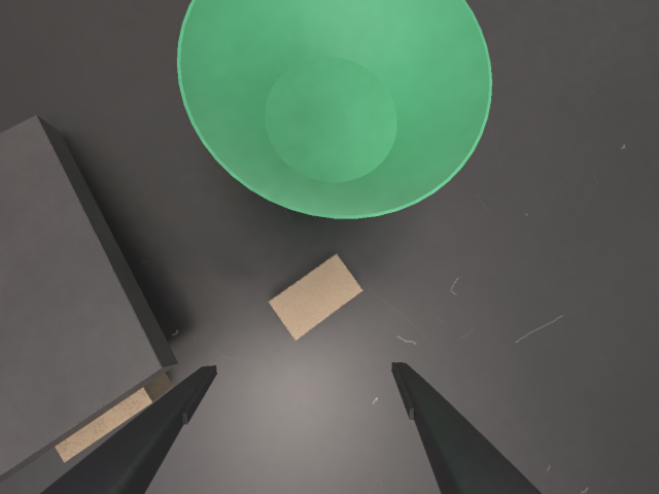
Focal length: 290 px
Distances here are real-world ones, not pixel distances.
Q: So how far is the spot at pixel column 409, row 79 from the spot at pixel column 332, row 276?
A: 6.4 inches
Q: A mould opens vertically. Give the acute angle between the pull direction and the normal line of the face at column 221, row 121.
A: 56 deg
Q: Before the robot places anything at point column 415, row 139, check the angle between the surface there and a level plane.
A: 53 deg
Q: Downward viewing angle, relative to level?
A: 81 deg
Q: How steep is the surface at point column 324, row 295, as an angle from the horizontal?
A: 0 deg
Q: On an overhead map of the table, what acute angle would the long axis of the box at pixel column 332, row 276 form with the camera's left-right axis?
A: 36 deg
